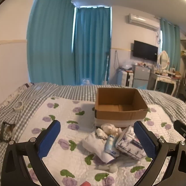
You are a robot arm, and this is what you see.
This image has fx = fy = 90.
Give me the range from the camera to the folded white cloth at (x=95, y=144).
(A) 188 centimetres (B) 24 centimetres (C) 94 centimetres (D) 47 centimetres
B

Tell me the distance from the viewpoint to the point at (x=44, y=121).
(A) 61 centimetres (B) 33 centimetres
B

50 centimetres: is the small blue-white pack at (x=110, y=146) farther than that from the camera?
(A) Yes (B) No
B

Identify whichever of the point at (x=86, y=102) and the floral tissue pack at (x=130, y=143) lies farther from the camera.
(A) the floral tissue pack at (x=130, y=143) (B) the point at (x=86, y=102)
B

What's the distance to the point at (x=42, y=74) from the camera position?
(A) 34 centimetres (B) 99 centimetres (C) 58 centimetres (D) 20 centimetres
B

Find the difference in distance from the camera, the point at (x=95, y=72) versus the point at (x=74, y=44).
(A) 11 centimetres (B) 35 centimetres (C) 61 centimetres (D) 20 centimetres
B

